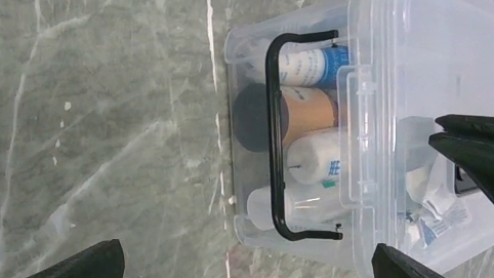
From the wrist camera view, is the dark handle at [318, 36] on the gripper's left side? No.
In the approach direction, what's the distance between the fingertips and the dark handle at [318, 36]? Roughly 134 mm ahead of the tips.
